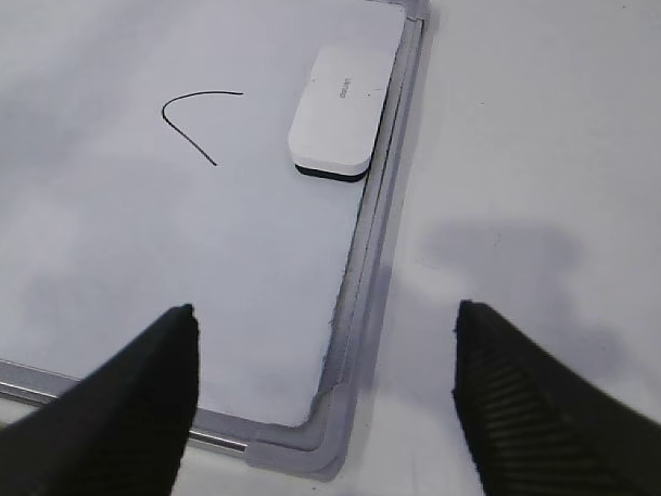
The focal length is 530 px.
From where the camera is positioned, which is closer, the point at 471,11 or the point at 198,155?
the point at 198,155

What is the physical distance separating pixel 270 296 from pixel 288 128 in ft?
0.517

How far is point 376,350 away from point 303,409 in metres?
0.063

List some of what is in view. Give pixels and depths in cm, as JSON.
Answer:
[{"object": "eraser", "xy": [343, 110], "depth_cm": 42.7}]

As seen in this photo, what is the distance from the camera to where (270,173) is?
16.11 inches

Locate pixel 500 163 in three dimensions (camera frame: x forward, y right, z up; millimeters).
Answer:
(431, 138, 69)

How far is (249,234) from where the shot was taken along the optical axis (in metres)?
0.376

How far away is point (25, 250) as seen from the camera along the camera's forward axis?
14.19 inches

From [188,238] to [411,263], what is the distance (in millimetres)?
158

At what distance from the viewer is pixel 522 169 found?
1.405 ft

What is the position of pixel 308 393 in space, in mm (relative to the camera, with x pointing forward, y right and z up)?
(310, -12, -83)

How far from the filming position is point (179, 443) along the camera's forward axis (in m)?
0.108

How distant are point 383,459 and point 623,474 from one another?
0.847ft

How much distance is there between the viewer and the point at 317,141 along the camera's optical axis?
1.333 feet

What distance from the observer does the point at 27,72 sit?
0.459m

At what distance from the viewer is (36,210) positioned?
1.246 ft

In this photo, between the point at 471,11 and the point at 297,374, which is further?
the point at 471,11

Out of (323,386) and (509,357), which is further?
(323,386)
